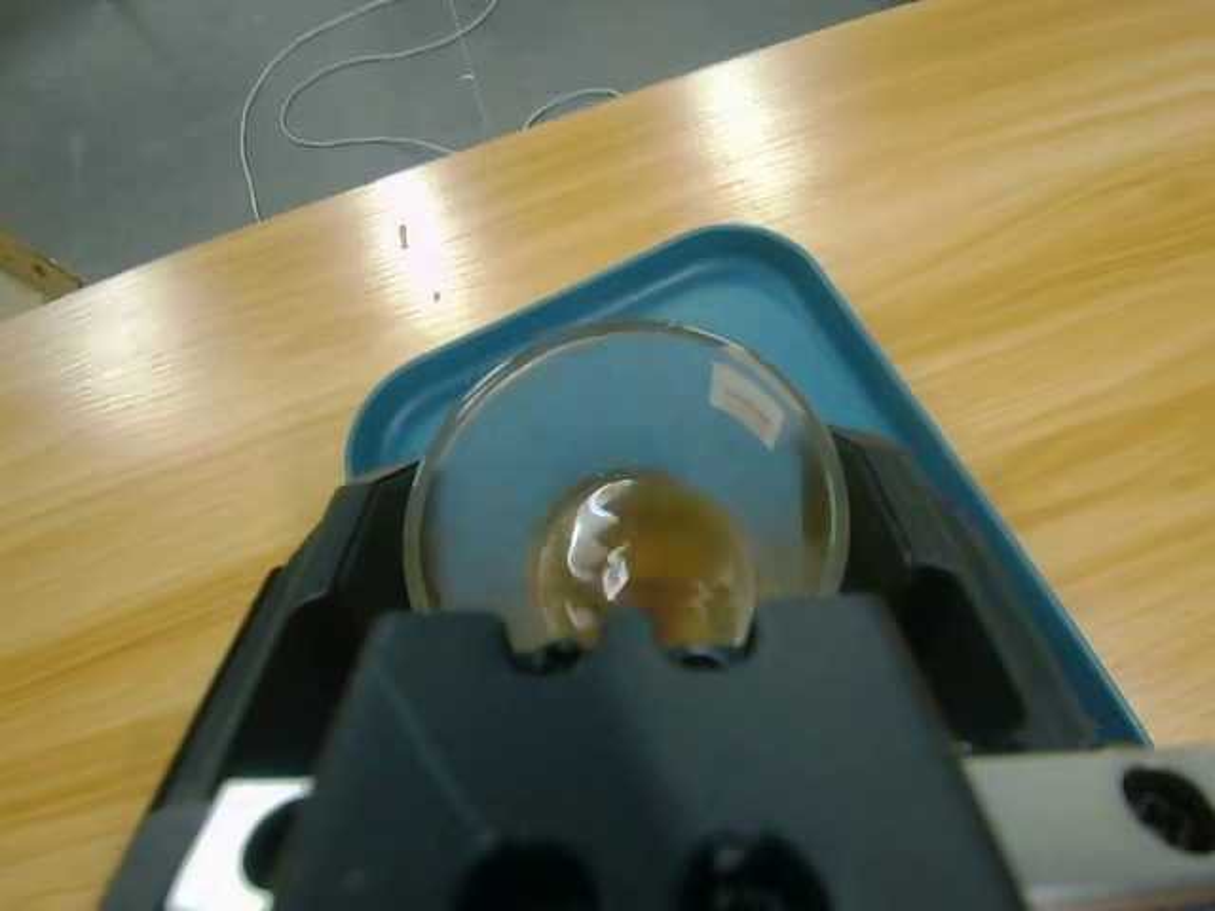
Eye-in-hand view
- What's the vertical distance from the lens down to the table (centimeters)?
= 17.3
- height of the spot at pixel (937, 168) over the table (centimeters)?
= 0.0
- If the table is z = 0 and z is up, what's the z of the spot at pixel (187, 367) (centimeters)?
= 0.0
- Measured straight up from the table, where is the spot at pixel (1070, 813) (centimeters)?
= 11.8
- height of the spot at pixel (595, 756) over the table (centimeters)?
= 12.4
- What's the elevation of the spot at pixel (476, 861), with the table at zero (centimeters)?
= 13.0
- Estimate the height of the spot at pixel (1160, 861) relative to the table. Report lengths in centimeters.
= 12.0
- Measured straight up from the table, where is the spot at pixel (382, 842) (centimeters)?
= 13.0
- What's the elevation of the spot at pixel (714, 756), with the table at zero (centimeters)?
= 12.4
